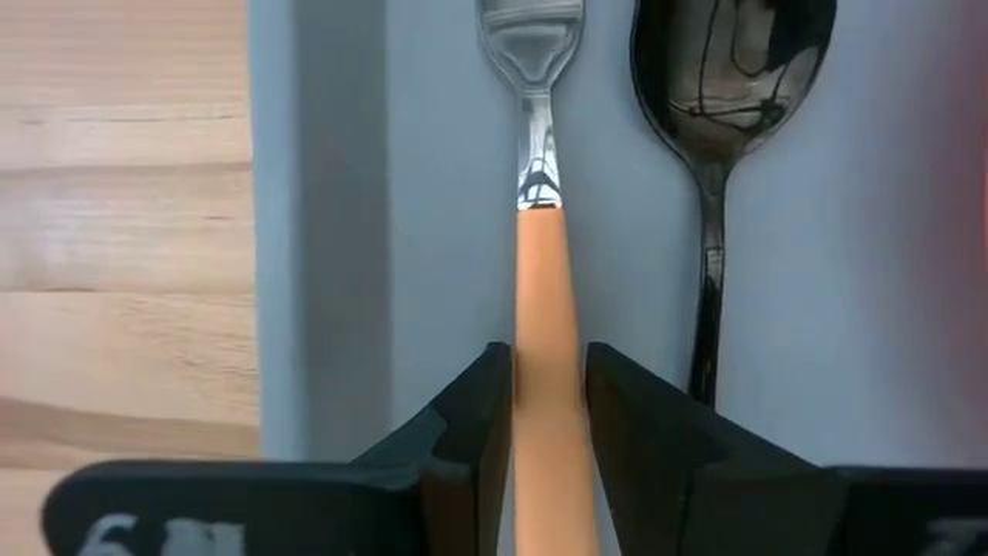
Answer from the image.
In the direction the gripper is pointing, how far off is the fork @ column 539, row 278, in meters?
It's 0.007 m.
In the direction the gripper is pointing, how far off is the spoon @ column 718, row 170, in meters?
It's 0.015 m.
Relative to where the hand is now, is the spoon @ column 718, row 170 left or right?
The answer is right.
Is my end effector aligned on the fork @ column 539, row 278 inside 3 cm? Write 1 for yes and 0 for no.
1
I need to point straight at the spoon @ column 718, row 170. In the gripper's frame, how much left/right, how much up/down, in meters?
The gripper should go 0.038 m to the right and 0.041 m up.
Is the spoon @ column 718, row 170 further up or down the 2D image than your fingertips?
The spoon @ column 718, row 170 is further up in the 2D image.
